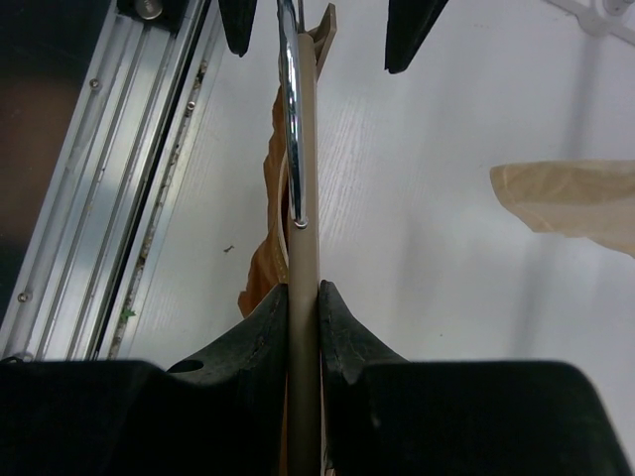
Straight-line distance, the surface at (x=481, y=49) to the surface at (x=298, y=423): 20.8 in.
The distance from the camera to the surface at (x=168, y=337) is 17.0 in.
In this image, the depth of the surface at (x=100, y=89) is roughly 17.0 in.
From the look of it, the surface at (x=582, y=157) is 19.9 in from the camera.
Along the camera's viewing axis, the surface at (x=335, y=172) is 18.2 in out.
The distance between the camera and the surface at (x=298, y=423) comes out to 4.4 in.
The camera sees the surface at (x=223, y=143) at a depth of 17.7 in.
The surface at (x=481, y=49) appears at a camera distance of 19.4 in.
